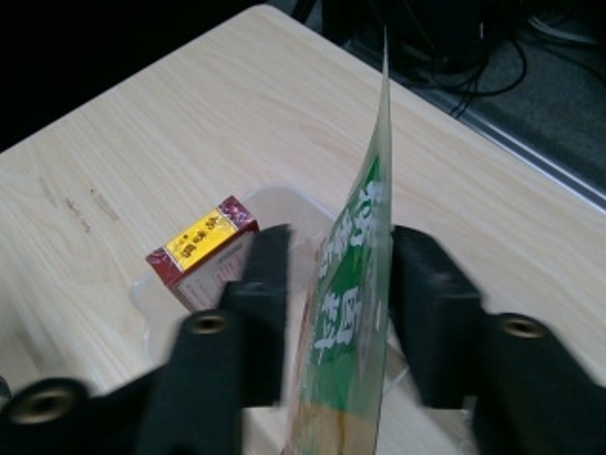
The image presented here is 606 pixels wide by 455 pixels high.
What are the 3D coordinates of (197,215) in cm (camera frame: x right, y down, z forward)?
(-9.7, -1.1, 37.8)

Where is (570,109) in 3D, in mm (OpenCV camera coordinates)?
(839, -371, 1289)

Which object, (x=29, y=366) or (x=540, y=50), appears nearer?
(x=29, y=366)

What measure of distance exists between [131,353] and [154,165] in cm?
18.6

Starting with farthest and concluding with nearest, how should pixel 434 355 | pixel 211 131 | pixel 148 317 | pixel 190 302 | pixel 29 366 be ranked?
1. pixel 211 131
2. pixel 29 366
3. pixel 148 317
4. pixel 190 302
5. pixel 434 355

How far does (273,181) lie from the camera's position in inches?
15.47

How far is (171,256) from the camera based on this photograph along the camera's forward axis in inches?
8.50

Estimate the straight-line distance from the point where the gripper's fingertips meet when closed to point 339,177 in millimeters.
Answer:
283

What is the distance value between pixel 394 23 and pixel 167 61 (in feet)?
3.760

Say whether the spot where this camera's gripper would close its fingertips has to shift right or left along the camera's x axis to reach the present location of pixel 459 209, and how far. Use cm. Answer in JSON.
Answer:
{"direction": "right", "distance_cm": 13.0}

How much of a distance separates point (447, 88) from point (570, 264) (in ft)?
3.903

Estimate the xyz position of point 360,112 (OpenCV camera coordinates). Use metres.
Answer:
(0.060, -0.119, 0.430)

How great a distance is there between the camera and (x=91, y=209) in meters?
0.391

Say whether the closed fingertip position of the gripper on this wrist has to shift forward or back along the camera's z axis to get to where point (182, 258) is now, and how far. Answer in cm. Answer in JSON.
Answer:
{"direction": "forward", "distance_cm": 10.3}

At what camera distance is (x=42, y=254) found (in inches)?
14.53

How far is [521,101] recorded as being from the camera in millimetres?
1322

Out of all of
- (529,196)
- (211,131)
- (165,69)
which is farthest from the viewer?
(165,69)

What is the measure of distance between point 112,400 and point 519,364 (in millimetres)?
61

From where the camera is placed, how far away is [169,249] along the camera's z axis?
218 mm

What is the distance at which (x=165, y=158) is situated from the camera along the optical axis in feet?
1.365

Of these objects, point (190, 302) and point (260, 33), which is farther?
point (260, 33)

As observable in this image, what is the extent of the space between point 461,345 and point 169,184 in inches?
14.45

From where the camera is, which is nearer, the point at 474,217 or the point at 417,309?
the point at 417,309

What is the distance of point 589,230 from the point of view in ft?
1.131

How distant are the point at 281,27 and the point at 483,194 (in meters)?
0.324

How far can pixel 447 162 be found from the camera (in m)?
0.390

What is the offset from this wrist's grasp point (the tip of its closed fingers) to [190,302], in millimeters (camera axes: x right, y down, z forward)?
(-72, 36, 121)
